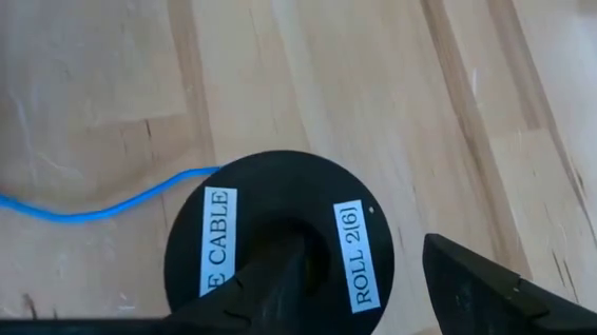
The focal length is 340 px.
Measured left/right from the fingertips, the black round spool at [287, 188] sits 25 millimeters left.
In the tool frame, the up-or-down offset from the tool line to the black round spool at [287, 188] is 20 millimeters up.
